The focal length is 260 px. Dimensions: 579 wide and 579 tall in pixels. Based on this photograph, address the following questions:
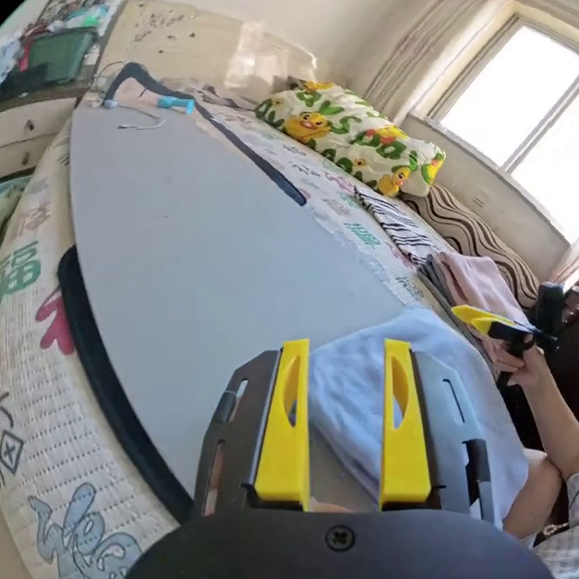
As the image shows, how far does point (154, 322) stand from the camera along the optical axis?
0.23 m

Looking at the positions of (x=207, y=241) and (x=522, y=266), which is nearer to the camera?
(x=207, y=241)

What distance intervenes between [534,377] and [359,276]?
1.153ft

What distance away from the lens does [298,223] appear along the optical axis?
50.1 cm

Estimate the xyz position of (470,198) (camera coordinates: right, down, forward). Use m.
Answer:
(1.145, -0.661, 1.391)

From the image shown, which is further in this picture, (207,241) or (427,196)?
(427,196)

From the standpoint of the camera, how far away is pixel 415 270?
625 millimetres

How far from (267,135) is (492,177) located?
4.590 ft

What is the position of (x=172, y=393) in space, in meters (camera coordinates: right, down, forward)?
(-0.095, 0.076, 0.184)

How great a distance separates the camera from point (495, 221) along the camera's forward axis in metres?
1.28

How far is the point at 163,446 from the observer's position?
0.494 ft

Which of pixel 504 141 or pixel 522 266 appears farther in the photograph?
pixel 504 141

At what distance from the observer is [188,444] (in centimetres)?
15.8

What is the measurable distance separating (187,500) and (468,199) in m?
1.92

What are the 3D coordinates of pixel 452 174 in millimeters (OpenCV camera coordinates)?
(1053, -840, 1454)

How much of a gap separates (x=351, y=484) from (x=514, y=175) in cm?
209.7

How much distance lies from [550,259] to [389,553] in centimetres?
183.7

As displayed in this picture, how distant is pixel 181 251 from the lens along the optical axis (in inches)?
12.26

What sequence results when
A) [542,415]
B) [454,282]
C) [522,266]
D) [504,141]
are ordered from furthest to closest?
[504,141] > [522,266] > [454,282] > [542,415]

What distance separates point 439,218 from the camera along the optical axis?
1267 mm

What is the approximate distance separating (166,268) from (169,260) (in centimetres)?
1.4

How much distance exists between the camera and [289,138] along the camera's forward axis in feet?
4.11

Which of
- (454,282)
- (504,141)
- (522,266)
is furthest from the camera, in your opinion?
(504,141)
